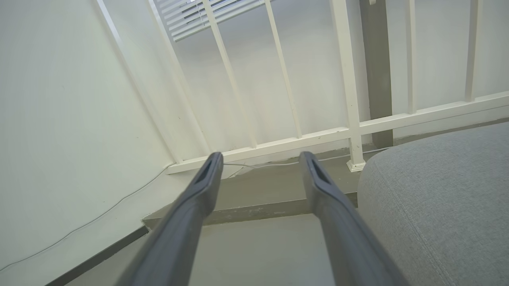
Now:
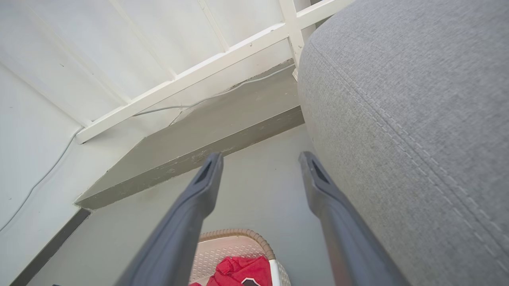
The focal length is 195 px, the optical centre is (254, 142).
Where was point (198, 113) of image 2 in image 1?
[259, 174]
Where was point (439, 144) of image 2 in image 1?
[440, 251]
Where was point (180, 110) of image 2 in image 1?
[242, 167]
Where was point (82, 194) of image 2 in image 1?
[150, 214]
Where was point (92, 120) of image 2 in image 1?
[183, 159]
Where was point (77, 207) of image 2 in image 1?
[142, 224]
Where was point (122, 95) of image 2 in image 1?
[213, 148]
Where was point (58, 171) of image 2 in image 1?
[144, 190]
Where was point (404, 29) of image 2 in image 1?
[433, 181]
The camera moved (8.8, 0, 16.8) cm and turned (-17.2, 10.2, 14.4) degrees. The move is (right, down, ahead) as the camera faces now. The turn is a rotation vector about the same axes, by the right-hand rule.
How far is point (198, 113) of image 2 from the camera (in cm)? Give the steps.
Same point in image 1: (259, 174)
Lens distortion: small
Corrected for the turn = (259, 174) rotated by (17.2, -10.2, -14.4) degrees = (225, 118)
Shift in x = 225 - 198 = 27 px
Pixels from centre = 225 - 254 = -29 px
Depth = (focal length * move right - pixels from centre * move ahead) / shift = (195 * 8.8 - (-29) * 16.8) / 27 = (1716 - (-487.2)) / 27 = 2203.2 / 27 = 81.6 cm
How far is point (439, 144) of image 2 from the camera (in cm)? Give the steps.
Same point in image 1: (440, 251)
Lens distortion: too large to triangulate
Depth: about 10.3 cm
